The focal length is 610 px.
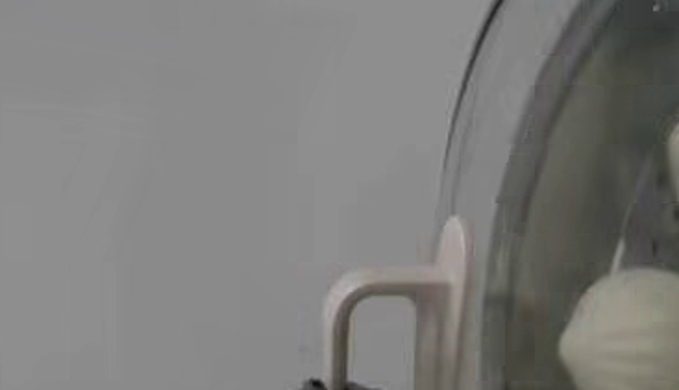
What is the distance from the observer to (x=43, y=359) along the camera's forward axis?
0.507m

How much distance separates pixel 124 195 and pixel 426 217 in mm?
258

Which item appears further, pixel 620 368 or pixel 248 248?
pixel 248 248

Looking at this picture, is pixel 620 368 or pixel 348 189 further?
pixel 348 189

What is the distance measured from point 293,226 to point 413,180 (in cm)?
10.9

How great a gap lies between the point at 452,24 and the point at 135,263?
33.5 cm

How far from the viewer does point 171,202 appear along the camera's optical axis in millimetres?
511

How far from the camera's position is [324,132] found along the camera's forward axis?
52.0cm

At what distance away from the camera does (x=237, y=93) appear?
0.516 m

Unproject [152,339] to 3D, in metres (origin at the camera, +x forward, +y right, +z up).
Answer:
(0.509, -0.162, -0.125)

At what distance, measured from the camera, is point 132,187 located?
1.680 ft

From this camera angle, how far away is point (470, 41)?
0.531 m

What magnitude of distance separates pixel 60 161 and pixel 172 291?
14.8 centimetres

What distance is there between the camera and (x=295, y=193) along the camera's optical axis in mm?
517

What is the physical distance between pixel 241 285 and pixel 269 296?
25 mm

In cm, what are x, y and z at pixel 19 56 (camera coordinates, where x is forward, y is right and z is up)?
(51.4, -27.4, 11.8)

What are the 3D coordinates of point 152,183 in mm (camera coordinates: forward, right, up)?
(512, -159, 9)

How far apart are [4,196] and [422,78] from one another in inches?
14.67

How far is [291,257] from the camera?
1.690 ft

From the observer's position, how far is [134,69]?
0.516 meters
